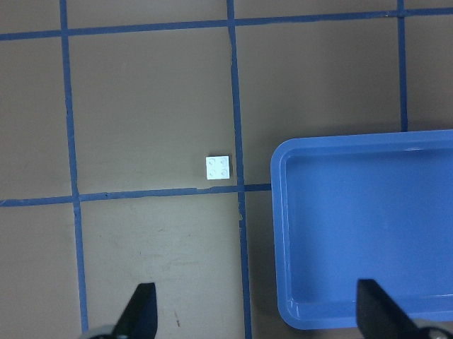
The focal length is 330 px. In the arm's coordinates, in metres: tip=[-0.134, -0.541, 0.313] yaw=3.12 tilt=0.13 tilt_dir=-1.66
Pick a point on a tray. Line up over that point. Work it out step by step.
Tray: pixel (362, 203)
Going straight down, the gripper lands at: (237, 213)
Offset right in the image ≈ 0.183 m
Offset up in the image ≈ 0.011 m
Image right, in the arm's axes = (cos(yaw), sin(yaw)) = (cos(3.12), sin(3.12)) = (-1.000, 0.022)
Image up, in the arm's axes = (-sin(yaw), cos(yaw)) = (-0.022, -1.000)
Move = offset right * image right + offset up * image up = 0.183 * (-1.000, 0.022) + 0.011 * (-0.022, -1.000) = (-0.183, -0.007) m
Target = tip + move = (-0.134, -0.541) + (-0.183, -0.007) = (-0.317, -0.548) m
Length of the move = sqrt((-0.183)^2 + (-0.007)^2) = 0.183 m
Lined up before the move (within 0.02 m)? 0.183 >= 0.02, so no
